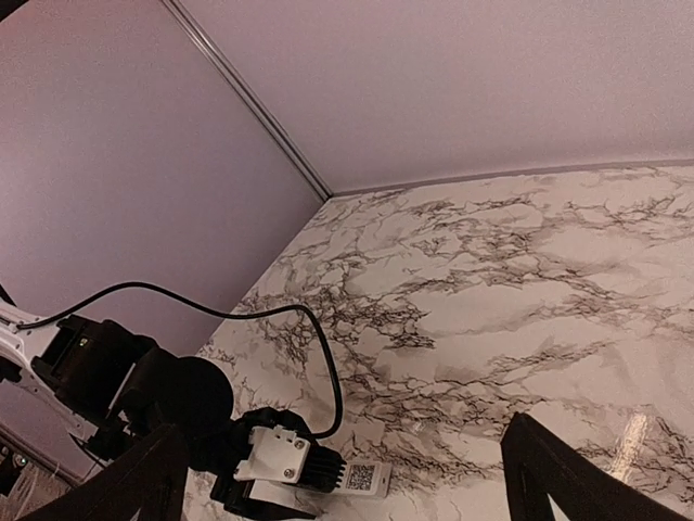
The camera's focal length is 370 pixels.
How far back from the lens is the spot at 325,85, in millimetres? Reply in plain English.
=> The range from the camera to the spot at 325,85 is 717 mm.
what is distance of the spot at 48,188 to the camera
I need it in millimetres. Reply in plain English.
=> From where the picture was taken, the spot at 48,188 is about 622 mm away.
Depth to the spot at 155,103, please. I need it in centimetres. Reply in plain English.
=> From the lens, the spot at 155,103 is about 76.2 cm away.
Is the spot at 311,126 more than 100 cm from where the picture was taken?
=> No.
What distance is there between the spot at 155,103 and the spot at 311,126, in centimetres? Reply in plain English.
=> The vector from the spot at 155,103 to the spot at 311,126 has a length of 38.4 cm.
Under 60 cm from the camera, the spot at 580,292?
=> Yes.
